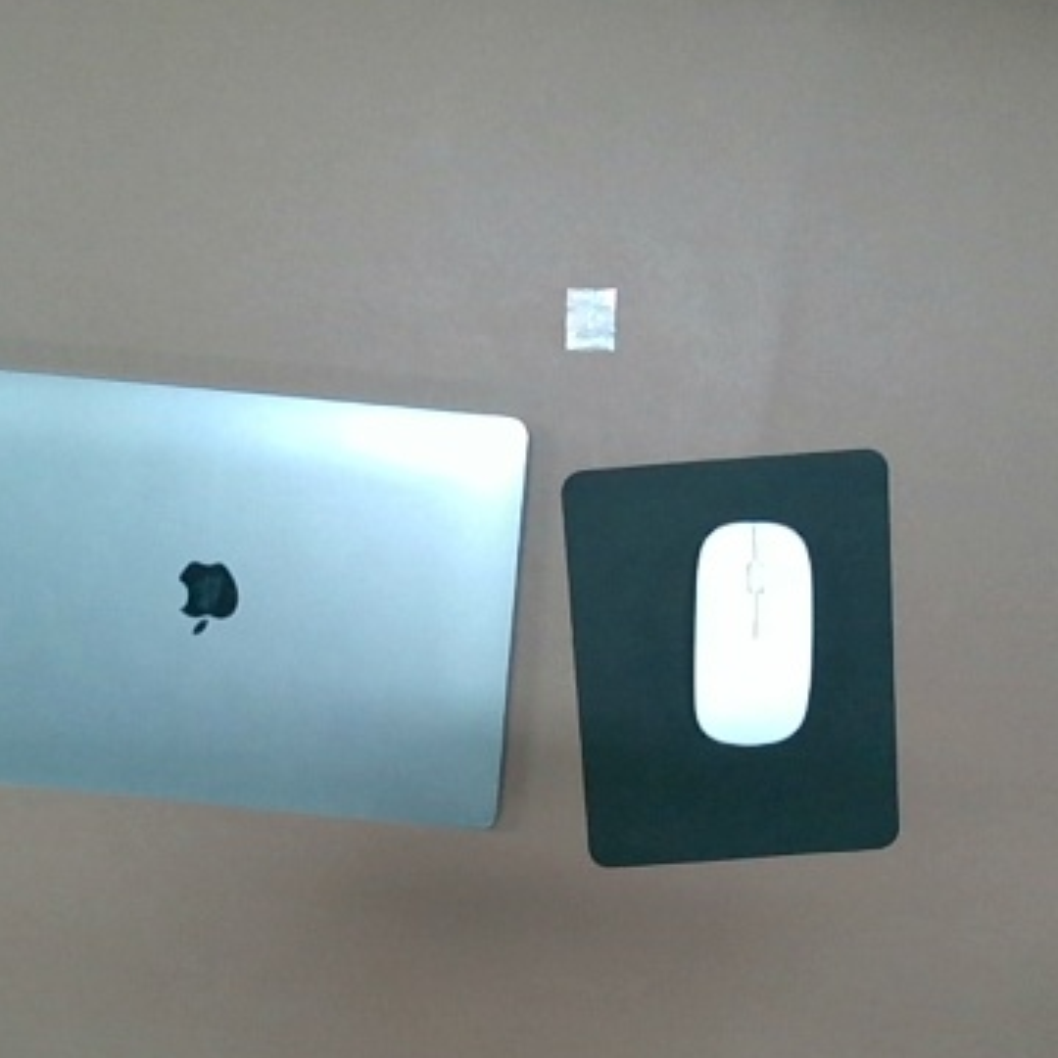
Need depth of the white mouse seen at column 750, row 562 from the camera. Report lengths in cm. approx. 57.4 centimetres
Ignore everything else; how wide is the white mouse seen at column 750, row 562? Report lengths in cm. approx. 6.0 centimetres
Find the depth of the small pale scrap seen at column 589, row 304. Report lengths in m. approx. 0.558 metres
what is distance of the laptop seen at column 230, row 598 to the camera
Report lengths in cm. approx. 57.4 centimetres
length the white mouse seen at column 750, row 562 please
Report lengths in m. approx. 0.114 metres
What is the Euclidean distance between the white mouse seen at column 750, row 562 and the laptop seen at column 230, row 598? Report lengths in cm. approx. 26.3 centimetres
